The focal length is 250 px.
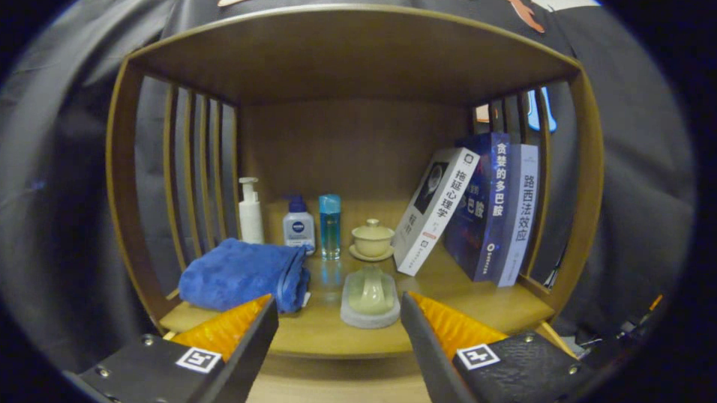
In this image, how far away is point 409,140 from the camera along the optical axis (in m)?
0.507

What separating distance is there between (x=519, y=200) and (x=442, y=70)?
0.236 m

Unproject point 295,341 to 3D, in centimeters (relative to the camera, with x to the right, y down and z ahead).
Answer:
(-6.6, 17.8, 22.3)

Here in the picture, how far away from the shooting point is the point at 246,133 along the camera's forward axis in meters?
0.478

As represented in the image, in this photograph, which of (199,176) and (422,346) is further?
(199,176)

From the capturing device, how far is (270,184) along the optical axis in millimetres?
504

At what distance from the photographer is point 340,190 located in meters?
0.518

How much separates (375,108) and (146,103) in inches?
23.97

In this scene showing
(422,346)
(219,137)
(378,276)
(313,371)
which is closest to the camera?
(422,346)

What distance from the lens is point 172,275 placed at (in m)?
0.520

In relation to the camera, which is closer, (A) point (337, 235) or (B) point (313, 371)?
(B) point (313, 371)

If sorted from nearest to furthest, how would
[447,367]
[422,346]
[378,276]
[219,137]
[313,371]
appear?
[447,367] < [422,346] < [313,371] < [378,276] < [219,137]

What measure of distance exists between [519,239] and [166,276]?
83.3cm

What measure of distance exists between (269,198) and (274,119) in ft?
0.654

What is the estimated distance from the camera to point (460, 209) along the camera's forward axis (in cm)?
43.7

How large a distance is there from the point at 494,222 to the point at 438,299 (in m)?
0.154

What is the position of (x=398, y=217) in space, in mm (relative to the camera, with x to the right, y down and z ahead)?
(89, 41, 537)

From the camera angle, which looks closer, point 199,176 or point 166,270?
point 199,176

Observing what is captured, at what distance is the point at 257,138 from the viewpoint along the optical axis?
48.3cm

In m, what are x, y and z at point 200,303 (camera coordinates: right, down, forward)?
(-0.200, 0.151, 0.241)

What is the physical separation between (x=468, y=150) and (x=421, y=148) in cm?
17.0

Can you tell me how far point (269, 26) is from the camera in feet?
0.529

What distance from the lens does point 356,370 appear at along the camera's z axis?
206mm
